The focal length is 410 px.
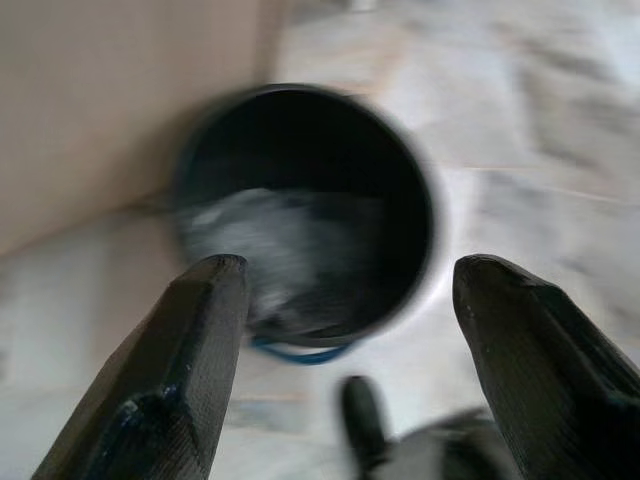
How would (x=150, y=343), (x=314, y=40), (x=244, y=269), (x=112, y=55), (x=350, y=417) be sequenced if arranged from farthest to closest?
(x=314, y=40) → (x=350, y=417) → (x=112, y=55) → (x=244, y=269) → (x=150, y=343)

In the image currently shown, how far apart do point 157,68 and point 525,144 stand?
0.793m

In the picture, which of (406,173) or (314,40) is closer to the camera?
(406,173)

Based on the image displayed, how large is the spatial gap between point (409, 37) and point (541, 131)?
1.197ft

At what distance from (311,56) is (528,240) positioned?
1.885 ft

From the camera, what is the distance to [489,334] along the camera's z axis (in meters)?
0.084

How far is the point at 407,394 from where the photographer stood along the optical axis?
2.114 feet

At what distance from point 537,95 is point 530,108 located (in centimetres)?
4.9

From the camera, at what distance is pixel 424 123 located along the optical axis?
83.2 cm

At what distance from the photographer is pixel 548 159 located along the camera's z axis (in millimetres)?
890

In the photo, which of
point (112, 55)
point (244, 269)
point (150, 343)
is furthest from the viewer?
point (112, 55)

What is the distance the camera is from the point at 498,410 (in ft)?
0.259

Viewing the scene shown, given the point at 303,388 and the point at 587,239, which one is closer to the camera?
the point at 303,388

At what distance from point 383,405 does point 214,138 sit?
467mm

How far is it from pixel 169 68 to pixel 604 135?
1012mm

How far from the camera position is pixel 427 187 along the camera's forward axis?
444 mm

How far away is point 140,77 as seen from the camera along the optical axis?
1.184 feet

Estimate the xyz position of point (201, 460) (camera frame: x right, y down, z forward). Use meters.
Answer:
(-0.021, 0.037, 0.069)

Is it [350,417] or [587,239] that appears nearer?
[350,417]

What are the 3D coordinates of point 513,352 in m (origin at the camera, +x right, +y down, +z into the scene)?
(0.035, 0.020, 0.074)

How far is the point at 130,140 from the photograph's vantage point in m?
0.431

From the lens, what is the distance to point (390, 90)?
833 mm

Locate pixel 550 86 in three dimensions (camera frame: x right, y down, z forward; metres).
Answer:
(0.548, -0.374, 0.961)
